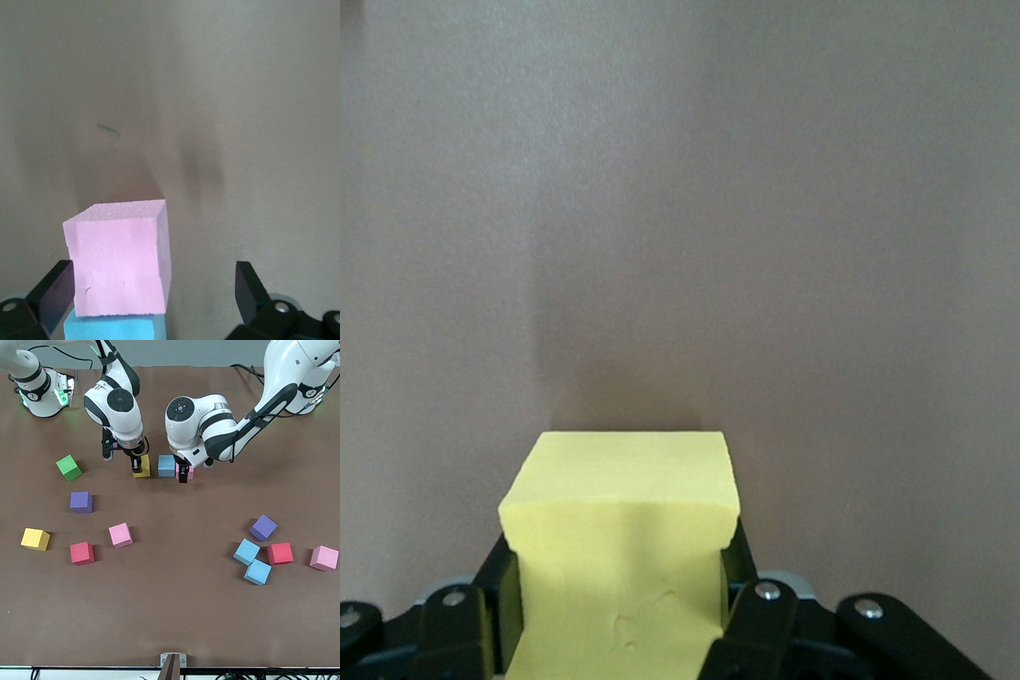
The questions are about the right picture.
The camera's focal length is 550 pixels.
From the camera's viewpoint, is the spot at pixel (613, 160) closer in than the yellow block near (622, 544)? Return a boolean.
False
farther from camera: the spot at pixel (569, 458) or the spot at pixel (469, 460)?
spot at pixel (469, 460)
Need the farther of the spot at pixel (378, 78) and the spot at pixel (1009, 655) from the camera.
spot at pixel (1009, 655)
How far from the camera would you say the spot at pixel (557, 410) is, in cm?
19.2
What's the z-distance of the spot at pixel (802, 132) from the camera, in cm?
18.4
